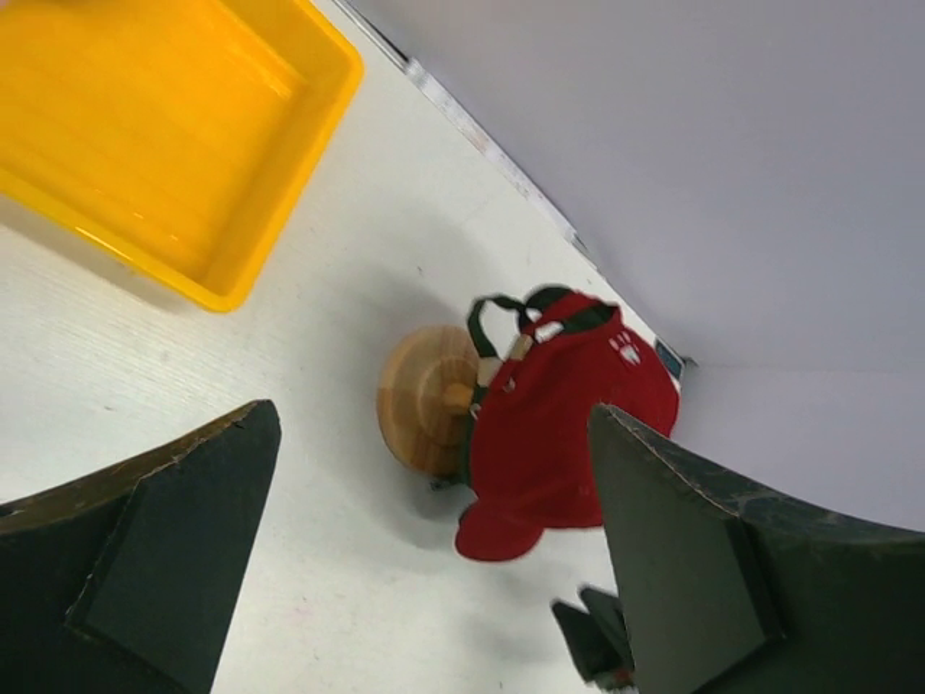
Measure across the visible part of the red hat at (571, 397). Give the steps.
Actual span ≈ 17.7 cm
Opposite edges: (563, 526), (578, 294)
Span in the image = √((578 − 563)² + (526 − 294)²) = 232 px
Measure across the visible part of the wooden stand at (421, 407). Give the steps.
Actual span ≈ 14.4 cm
Opposite edges: (410, 467), (438, 327)
Span in the image = √((438 − 410)² + (467 − 327)²) = 143 px
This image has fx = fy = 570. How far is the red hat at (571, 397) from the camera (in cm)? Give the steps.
Distance from the camera = focal length × actual span / span in the image = 570 × 17.7 / 232 = 43.5 cm
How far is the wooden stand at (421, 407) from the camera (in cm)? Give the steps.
Distance from the camera = focal length × actual span / span in the image = 570 × 14.4 / 143 = 57.4 cm
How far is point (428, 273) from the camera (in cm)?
59.4
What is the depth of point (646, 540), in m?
0.105
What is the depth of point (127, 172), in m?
0.401
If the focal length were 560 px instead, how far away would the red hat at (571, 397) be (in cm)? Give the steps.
Distance from the camera = focal length × actual span / span in the image = 560 × 17.7 / 232 = 42.7 cm
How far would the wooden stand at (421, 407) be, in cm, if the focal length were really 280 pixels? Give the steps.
Distance from the camera = focal length × actual span / span in the image = 280 × 14.4 / 143 = 28.2 cm
